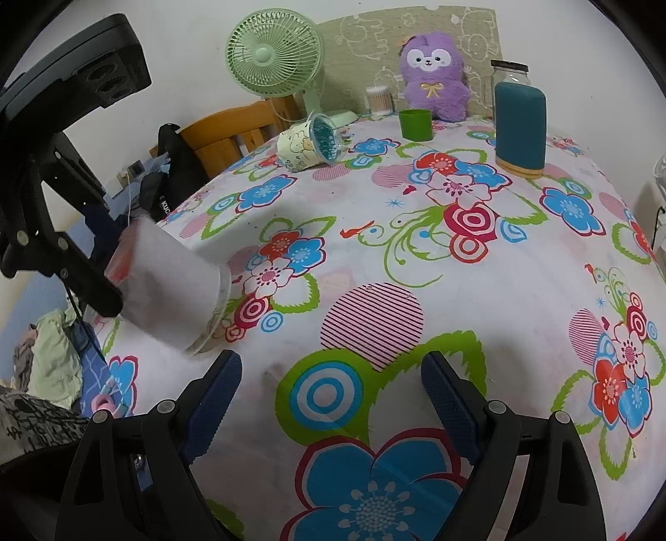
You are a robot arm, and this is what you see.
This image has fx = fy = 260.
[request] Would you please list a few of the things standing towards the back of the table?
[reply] Fan, purple plush toy, jar, green cup
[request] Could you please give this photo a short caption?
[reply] Robot gripper over a flowery tablecloth
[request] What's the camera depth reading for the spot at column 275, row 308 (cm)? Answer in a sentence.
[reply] Relative to the camera, the spot at column 275, row 308 sits at a depth of 17.0 cm.
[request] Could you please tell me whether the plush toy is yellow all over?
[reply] No, the plush toy is mostly purple.
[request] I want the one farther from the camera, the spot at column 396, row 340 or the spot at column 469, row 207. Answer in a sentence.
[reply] Comparing the spot at column 469, row 207 and the spot at column 396, row 340, the more distant object is the spot at column 469, row 207.
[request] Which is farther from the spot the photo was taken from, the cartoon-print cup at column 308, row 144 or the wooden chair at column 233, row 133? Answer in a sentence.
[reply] Between the cartoon-print cup at column 308, row 144 and the wooden chair at column 233, row 133, the greater distance from the camera belongs to the wooden chair.
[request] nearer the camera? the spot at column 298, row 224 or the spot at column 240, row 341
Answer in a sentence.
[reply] Comparing the spot at column 298, row 224 with the spot at column 240, row 341, the nearer to the camera is the spot at column 240, row 341.
